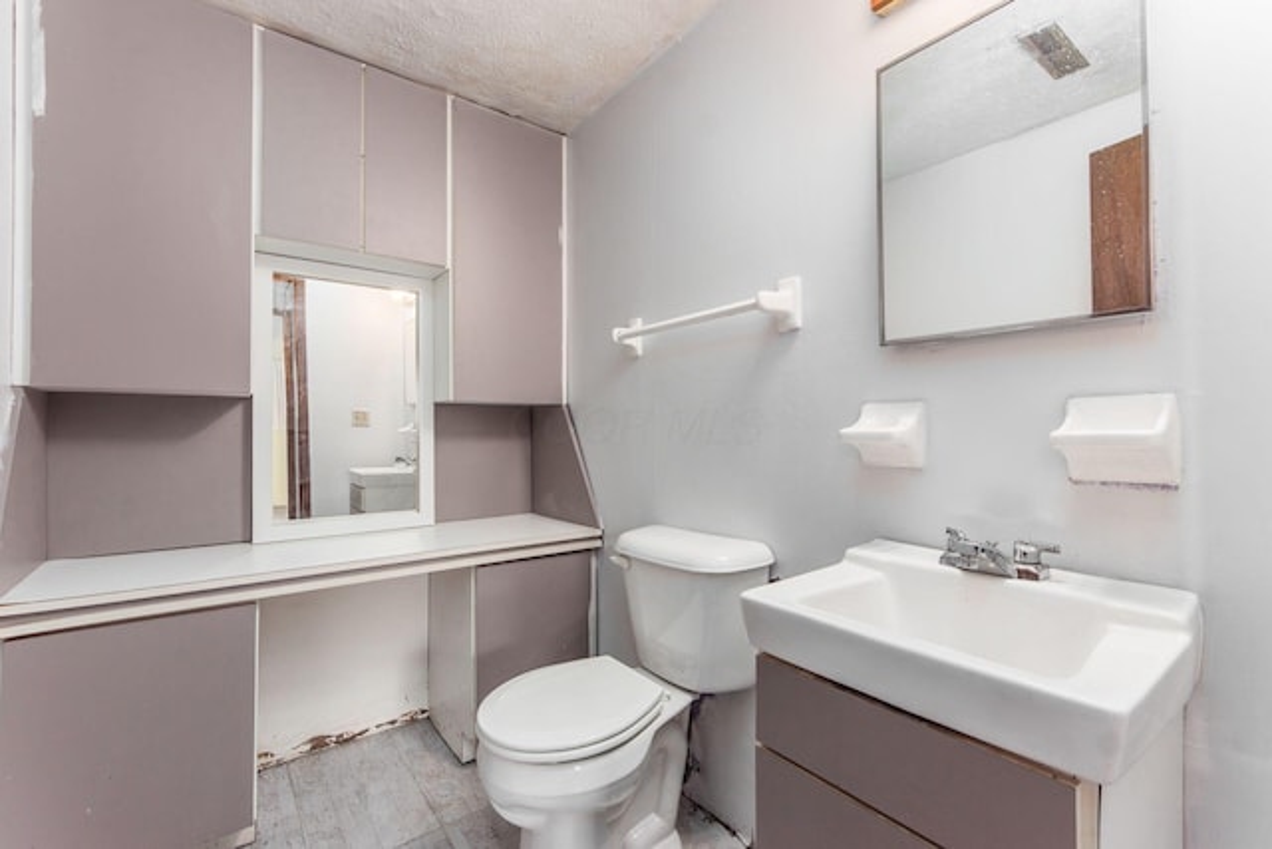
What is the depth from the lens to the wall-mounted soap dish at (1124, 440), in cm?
80.3
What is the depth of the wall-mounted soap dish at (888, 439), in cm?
107.8
